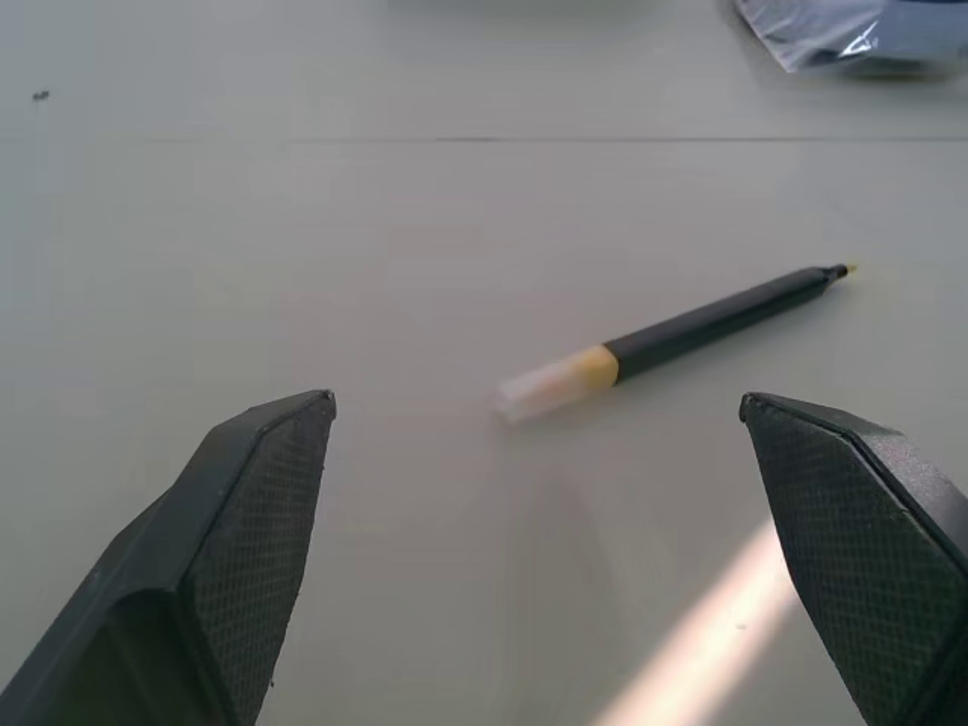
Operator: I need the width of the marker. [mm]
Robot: 11
